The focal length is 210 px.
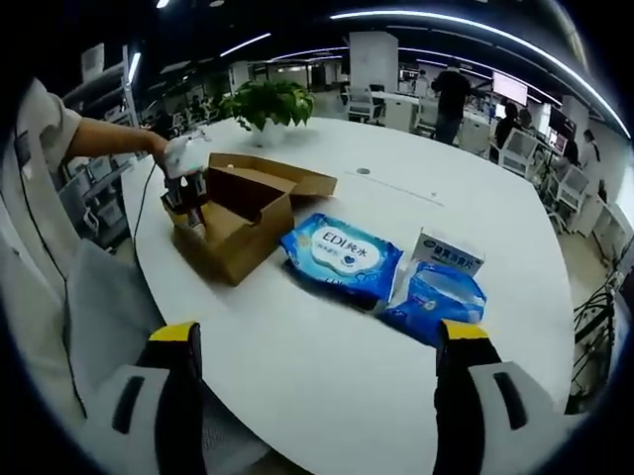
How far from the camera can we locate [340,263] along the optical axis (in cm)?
29.4

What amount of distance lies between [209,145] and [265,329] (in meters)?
1.064

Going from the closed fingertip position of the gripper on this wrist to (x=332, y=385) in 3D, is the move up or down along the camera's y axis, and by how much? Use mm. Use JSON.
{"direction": "down", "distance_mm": 124}

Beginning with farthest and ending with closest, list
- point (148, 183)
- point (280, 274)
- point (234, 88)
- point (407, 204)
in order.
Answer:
point (234, 88), point (148, 183), point (407, 204), point (280, 274)

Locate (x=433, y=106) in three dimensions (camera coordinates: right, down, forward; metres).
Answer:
(1.649, -1.823, 2.228)

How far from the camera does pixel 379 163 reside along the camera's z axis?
2.039ft

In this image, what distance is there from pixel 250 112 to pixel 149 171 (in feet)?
2.330

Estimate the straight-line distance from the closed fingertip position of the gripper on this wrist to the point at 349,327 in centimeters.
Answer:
15.0

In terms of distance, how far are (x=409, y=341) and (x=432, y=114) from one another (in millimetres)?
3183

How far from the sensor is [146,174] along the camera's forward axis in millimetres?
814

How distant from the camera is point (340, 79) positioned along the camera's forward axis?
460.4 cm

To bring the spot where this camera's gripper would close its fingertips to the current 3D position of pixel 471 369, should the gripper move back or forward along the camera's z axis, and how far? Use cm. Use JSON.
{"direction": "back", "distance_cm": 7.6}

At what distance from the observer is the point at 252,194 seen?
40.6cm

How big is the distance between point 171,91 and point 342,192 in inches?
262.11

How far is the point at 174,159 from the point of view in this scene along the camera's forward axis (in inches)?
11.25

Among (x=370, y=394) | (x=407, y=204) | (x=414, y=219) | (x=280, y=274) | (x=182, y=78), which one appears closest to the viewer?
(x=370, y=394)

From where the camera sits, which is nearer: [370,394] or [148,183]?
[370,394]

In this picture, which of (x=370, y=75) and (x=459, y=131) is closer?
(x=459, y=131)

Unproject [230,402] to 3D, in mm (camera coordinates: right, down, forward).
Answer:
(-108, 208, 178)

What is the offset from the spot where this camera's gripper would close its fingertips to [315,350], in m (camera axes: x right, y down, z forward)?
(-0.014, 0.093, 0.107)

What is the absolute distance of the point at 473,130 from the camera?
190.6 cm

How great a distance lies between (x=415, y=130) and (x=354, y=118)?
1120mm

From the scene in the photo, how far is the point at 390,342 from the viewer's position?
23.4cm

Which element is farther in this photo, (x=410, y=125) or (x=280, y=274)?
(x=410, y=125)

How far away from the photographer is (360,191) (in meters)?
0.499

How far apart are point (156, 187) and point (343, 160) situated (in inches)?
29.24

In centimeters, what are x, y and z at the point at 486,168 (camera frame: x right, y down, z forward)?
(71.5, -27.7, 63.5)
